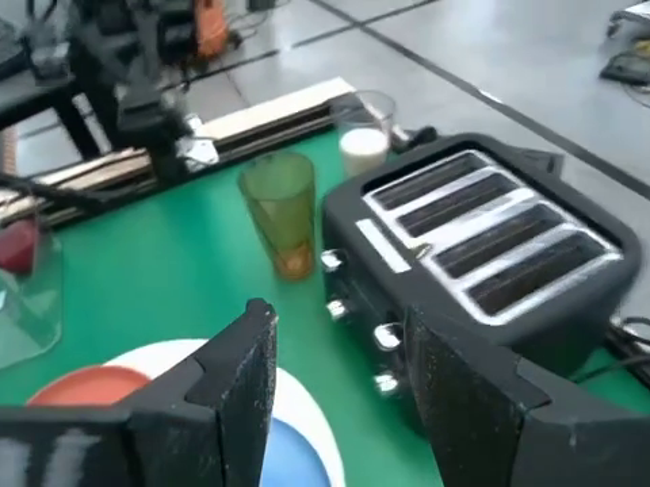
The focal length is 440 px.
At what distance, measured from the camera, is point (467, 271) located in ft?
1.297

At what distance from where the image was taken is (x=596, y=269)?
364 millimetres

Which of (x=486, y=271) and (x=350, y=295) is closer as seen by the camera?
(x=486, y=271)

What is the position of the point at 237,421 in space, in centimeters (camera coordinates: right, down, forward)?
(-1.5, 3.1, 7.5)

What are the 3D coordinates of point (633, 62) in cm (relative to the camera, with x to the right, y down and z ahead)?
(150.6, -88.6, 223.0)

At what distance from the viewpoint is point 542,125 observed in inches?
84.45

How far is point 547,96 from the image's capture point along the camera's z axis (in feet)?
7.536

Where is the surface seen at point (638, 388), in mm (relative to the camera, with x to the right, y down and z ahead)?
(321, 150, 465)

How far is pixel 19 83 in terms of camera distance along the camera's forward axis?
1.074 m

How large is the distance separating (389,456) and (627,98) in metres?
2.427

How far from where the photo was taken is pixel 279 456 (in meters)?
0.424

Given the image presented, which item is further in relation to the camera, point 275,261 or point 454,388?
point 275,261

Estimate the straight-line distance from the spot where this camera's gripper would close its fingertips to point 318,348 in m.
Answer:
0.446

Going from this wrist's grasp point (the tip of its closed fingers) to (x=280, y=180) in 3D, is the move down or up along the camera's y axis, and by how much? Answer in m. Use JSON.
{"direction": "up", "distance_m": 0.096}

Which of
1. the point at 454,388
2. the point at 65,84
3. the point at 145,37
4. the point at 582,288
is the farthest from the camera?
the point at 65,84

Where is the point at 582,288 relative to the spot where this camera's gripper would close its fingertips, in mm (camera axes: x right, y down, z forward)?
(195, 16, 242)

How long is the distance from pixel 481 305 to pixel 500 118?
2113mm

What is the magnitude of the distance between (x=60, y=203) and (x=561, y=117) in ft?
7.266

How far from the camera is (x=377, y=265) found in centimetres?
40.7

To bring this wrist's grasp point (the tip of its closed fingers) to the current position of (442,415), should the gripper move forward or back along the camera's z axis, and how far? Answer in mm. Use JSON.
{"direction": "back", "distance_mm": 21}

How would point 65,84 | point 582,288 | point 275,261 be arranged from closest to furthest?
point 582,288
point 275,261
point 65,84

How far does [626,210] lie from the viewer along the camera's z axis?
1.736m

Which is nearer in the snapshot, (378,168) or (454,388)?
(454,388)

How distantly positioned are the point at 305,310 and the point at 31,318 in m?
0.392

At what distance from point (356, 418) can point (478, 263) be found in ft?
0.705

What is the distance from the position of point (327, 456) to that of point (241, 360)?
0.421 metres

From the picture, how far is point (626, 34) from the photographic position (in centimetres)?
246.1
